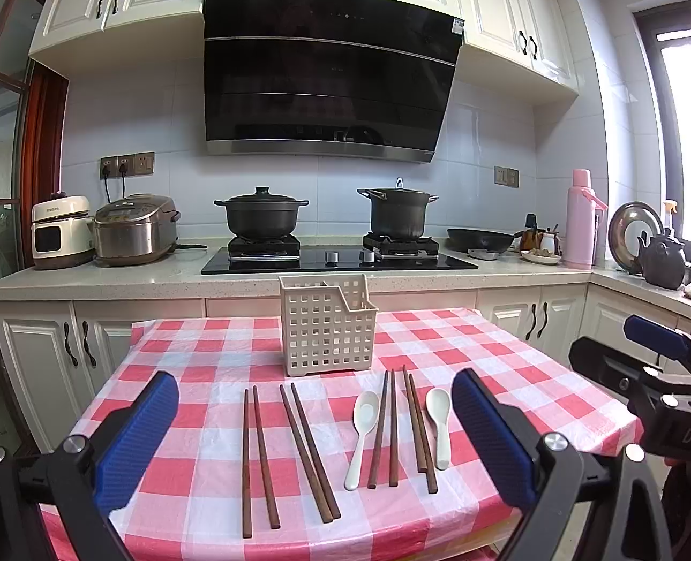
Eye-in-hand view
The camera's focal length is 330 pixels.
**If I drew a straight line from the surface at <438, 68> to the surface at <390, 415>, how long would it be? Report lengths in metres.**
1.186m

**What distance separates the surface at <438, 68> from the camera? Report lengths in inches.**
40.3in

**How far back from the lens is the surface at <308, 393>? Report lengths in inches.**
18.4in

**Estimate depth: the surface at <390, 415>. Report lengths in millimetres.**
417mm

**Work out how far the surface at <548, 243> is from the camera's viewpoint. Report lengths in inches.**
50.1in

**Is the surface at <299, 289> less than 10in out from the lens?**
Nope

